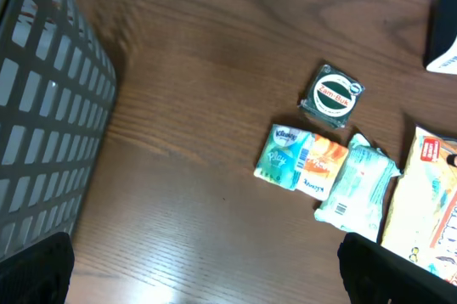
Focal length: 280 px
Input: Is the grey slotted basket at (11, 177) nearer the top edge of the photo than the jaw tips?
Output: yep
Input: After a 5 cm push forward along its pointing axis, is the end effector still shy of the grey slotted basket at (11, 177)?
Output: yep
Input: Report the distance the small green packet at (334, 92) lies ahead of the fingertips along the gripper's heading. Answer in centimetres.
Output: 28.5 cm
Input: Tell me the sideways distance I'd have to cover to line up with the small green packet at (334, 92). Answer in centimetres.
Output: right: 17.1 cm
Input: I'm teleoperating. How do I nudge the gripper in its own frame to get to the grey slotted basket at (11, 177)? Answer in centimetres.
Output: left: 13.3 cm, down: 2.8 cm, forward: 9.2 cm
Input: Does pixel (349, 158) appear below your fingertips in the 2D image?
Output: nope
